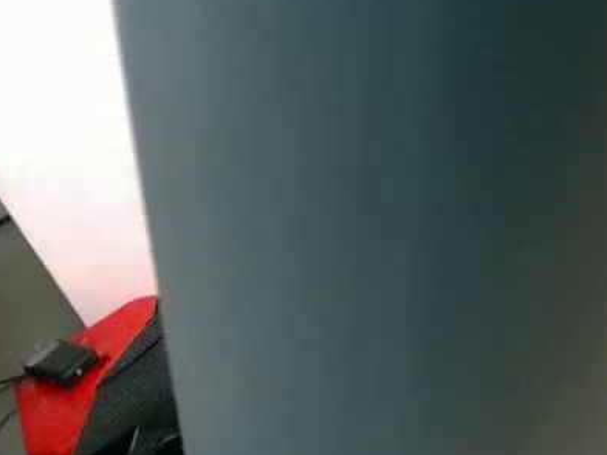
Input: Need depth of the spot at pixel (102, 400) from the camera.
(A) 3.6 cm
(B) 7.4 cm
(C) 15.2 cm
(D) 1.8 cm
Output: (B) 7.4 cm
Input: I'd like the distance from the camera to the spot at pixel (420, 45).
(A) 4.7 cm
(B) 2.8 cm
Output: (A) 4.7 cm
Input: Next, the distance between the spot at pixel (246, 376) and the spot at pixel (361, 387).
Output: 1.2 cm
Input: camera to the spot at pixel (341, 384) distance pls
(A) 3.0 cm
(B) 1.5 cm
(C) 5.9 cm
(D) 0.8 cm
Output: (C) 5.9 cm
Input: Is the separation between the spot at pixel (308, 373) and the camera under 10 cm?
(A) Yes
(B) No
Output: (A) Yes
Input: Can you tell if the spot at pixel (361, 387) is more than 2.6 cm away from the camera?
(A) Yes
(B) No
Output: (A) Yes
